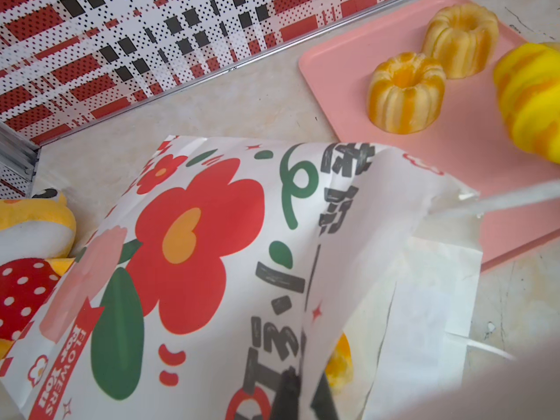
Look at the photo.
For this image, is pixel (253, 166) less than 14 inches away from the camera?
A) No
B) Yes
B
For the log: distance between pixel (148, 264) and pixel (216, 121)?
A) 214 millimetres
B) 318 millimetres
B
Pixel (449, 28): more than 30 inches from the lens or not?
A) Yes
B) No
B
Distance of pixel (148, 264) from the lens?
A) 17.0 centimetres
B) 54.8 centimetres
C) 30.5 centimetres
A
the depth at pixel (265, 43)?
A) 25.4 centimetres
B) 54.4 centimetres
B
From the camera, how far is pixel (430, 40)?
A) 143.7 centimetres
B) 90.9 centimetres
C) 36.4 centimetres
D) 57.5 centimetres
C
